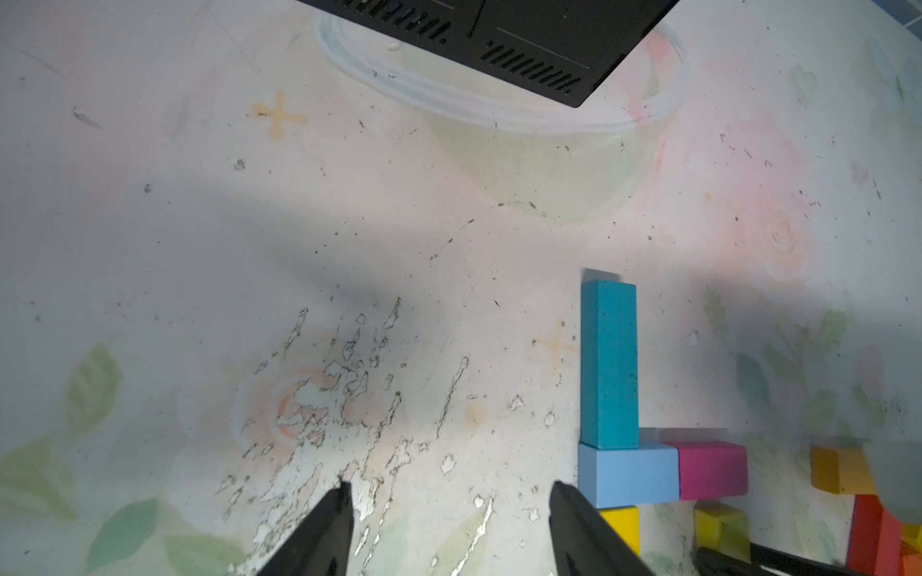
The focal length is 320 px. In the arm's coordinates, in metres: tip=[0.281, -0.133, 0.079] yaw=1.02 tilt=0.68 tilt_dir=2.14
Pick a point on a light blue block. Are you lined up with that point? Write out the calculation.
Light blue block: at (622, 476)
Going straight down, the gripper lands at: (407, 429)
Offset right in the picture ≈ 0.115 m
Offset up in the picture ≈ -0.028 m
Picture right, in the arm's axes = (cos(yaw), sin(yaw)) = (cos(1.02), sin(1.02)) = (0.523, 0.852)
Picture up, in the arm's axes = (-sin(yaw), cos(yaw)) = (-0.852, 0.523)
Move = offset right × picture right + offset up × picture up = 0.115 × (0.523, 0.852) + (-0.028) × (-0.852, 0.523) = (0.084, 0.083) m
Goal = tip + move = (0.281, -0.133) + (0.084, 0.083) = (0.365, -0.050) m
Length of the move = √(0.084² + 0.083²) = 0.118 m
Lined up (within 0.02 m)? 0.118 ≥ 0.02, so no
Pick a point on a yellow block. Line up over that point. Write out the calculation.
Yellow block: at (721, 522)
Going straight down, the gripper lands at: (407, 429)
Offset right in the picture ≈ 0.188 m
Offset up in the picture ≈ -0.061 m
Picture right, in the arm's axes = (cos(yaw), sin(yaw)) = (cos(1.02), sin(1.02)) = (0.523, 0.852)
Picture up, in the arm's axes = (-sin(yaw), cos(yaw)) = (-0.852, 0.523)
Move = offset right × picture right + offset up × picture up = 0.188 × (0.523, 0.852) + (-0.061) × (-0.852, 0.523) = (0.150, 0.128) m
Goal = tip + move = (0.281, -0.133) + (0.150, 0.128) = (0.431, -0.005) m
Length of the move = √(0.150² + 0.128²) = 0.197 m
Lined up already (within 0.02 m)? 0.197 ≥ 0.02, so no
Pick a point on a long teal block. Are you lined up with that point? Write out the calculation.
Long teal block: at (610, 411)
Going straight down, the gripper lands at: (407, 429)
Offset right in the picture ≈ 0.109 m
Offset up in the picture ≈ 0.005 m
Picture right, in the arm's axes = (cos(yaw), sin(yaw)) = (cos(1.02), sin(1.02)) = (0.523, 0.852)
Picture up, in the arm's axes = (-sin(yaw), cos(yaw)) = (-0.852, 0.523)
Move = offset right × picture right + offset up × picture up = 0.109 × (0.523, 0.852) + 0.005 × (-0.852, 0.523) = (0.053, 0.095) m
Goal = tip + move = (0.281, -0.133) + (0.053, 0.095) = (0.334, -0.038) m
Length of the move = √(0.053² + 0.095²) = 0.109 m
Lined up (within 0.02 m)? 0.109 ≥ 0.02, so no
